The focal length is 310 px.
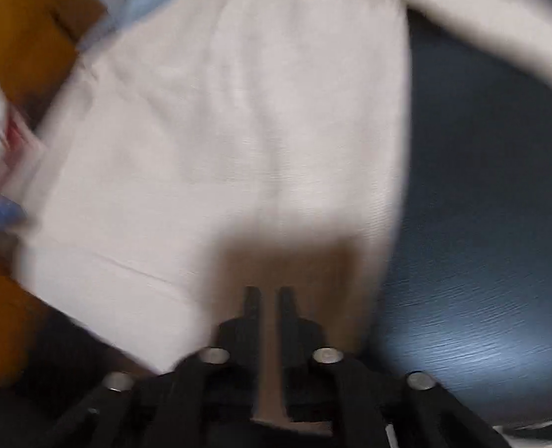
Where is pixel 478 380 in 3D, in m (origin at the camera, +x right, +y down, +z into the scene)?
(0.115, 0.089, 0.130)

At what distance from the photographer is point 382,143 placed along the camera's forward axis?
19.5cm

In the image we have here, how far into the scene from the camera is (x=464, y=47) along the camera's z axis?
0.663 ft

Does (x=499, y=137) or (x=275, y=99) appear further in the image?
(x=275, y=99)

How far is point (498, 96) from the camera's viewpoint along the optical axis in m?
0.176

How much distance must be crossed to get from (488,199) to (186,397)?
0.618 ft

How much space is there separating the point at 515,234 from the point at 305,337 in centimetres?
14.6

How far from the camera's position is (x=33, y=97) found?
0.684 m

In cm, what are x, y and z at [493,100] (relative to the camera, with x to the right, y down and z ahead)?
(16.6, -9.2, 17.7)

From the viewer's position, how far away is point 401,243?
17.3 centimetres

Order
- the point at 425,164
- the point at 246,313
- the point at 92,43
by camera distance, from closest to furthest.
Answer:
the point at 246,313, the point at 425,164, the point at 92,43

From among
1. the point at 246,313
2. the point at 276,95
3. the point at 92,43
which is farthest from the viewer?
the point at 92,43

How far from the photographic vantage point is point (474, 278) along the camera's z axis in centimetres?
14.9

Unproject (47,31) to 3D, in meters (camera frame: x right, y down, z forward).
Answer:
(-1.044, -0.883, 0.914)

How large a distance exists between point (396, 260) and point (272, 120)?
13.4cm

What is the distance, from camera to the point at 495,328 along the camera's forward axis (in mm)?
134

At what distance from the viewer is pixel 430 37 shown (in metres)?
0.220

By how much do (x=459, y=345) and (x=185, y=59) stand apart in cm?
37.7

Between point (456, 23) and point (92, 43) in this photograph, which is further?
point (92, 43)

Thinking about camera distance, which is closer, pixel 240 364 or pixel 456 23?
pixel 240 364

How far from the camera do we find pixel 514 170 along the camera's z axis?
0.155m

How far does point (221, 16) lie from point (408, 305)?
38.6cm

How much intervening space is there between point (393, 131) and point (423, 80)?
63 mm
